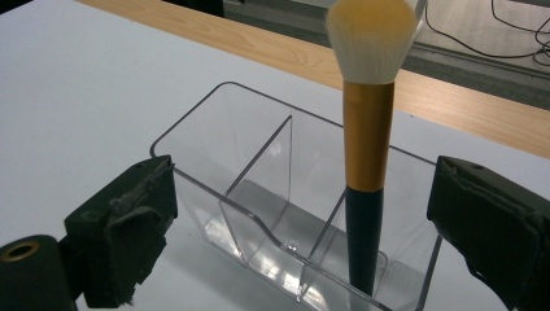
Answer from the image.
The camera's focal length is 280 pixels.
In this image, the spot at (x=104, y=22) is behind the spot at (x=284, y=125) by roughly 26.6 centimetres.
Out of the spot at (x=241, y=209) and the spot at (x=459, y=34), closest to the camera is the spot at (x=241, y=209).
From the lens, the spot at (x=29, y=40) is about 38.2 centimetres away.
